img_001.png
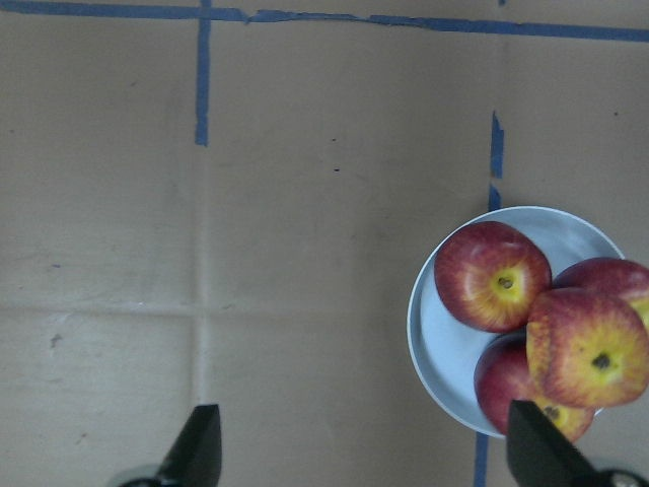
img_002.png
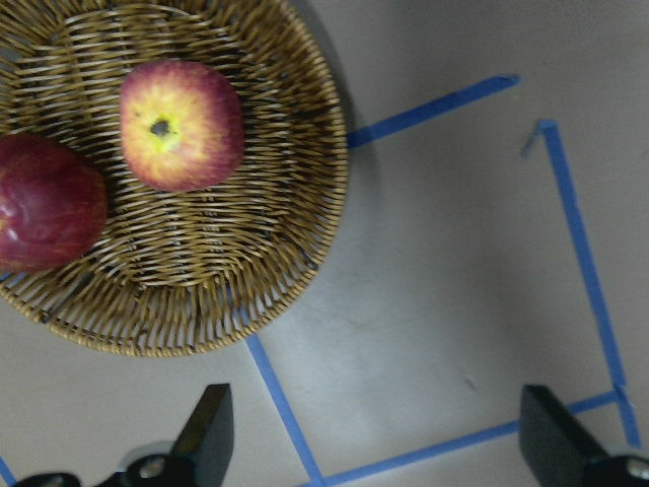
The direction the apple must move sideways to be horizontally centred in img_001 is left.
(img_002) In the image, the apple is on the left.
